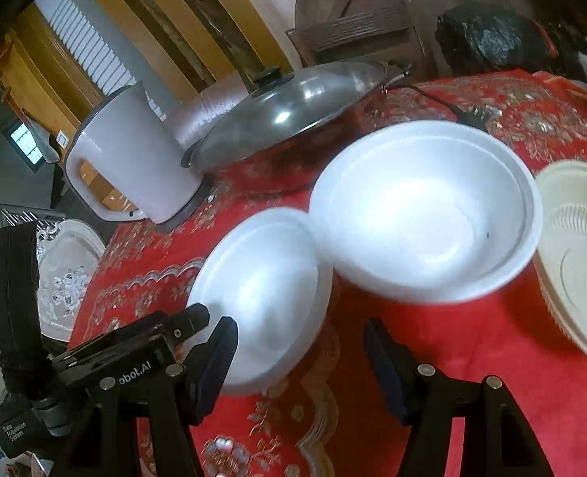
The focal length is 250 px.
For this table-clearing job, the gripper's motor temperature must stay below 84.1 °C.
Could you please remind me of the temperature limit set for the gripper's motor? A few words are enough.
Below 84.1 °C
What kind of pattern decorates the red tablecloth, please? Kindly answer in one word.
Floral
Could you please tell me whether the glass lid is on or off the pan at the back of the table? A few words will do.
On the pan
is the point at (299, 427) further away than 74 mm from cam
yes
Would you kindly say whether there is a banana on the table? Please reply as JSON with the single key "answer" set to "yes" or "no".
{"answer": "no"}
